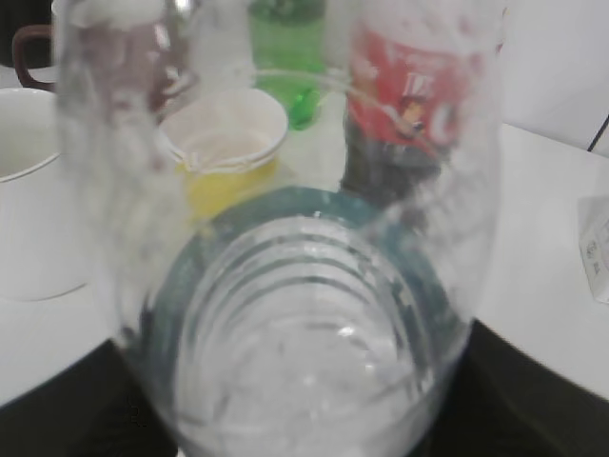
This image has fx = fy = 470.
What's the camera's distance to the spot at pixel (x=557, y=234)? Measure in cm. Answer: It's about 28 centimeters away.
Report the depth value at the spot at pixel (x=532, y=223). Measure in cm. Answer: Roughly 28 centimeters from the viewpoint.
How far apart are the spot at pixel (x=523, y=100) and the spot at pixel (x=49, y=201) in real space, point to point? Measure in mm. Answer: Just about 325 millimeters.
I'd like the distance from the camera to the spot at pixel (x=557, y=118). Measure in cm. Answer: About 35 centimeters.
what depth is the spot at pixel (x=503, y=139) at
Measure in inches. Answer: That's 13 inches.
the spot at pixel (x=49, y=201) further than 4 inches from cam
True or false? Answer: true
